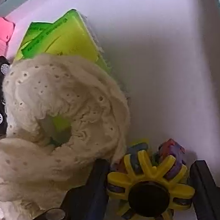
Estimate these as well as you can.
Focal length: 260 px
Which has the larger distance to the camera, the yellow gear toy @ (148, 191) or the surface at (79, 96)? the surface at (79, 96)
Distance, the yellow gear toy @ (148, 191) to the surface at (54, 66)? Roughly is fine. 7 cm
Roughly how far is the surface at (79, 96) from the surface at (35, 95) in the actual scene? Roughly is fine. 2 cm
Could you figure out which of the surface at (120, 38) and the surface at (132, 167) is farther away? the surface at (120, 38)
